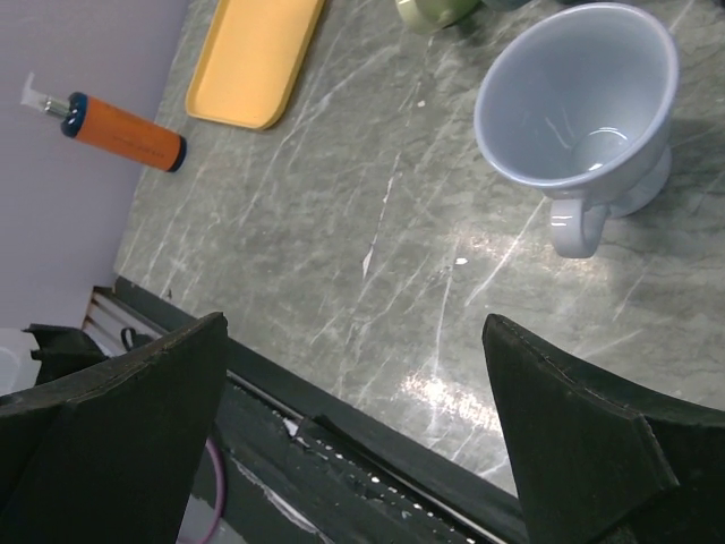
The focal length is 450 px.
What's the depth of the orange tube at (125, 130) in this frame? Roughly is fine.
55 cm
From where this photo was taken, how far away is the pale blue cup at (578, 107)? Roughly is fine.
24 cm
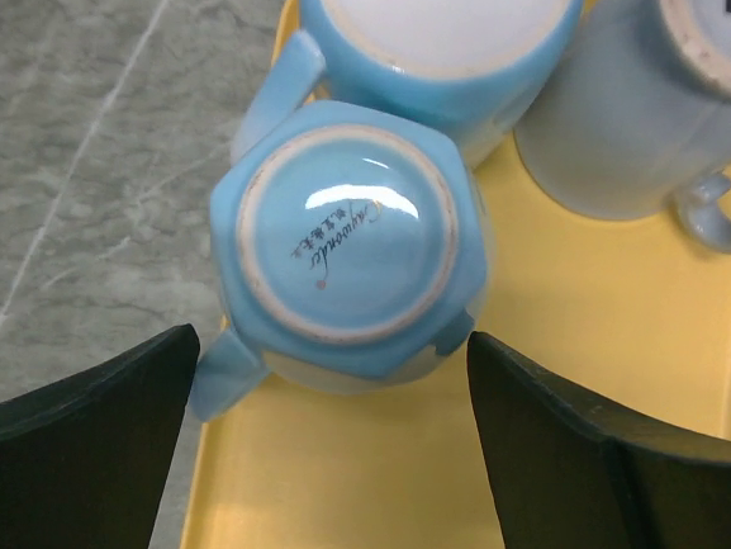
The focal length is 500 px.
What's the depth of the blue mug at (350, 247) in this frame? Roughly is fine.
11 cm
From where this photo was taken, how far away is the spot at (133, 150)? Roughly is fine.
22 cm
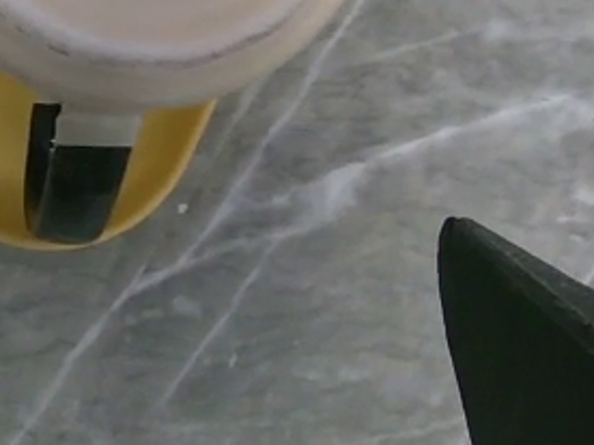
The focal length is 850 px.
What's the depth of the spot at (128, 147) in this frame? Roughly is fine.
14 cm
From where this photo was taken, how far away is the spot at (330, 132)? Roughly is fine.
24 cm
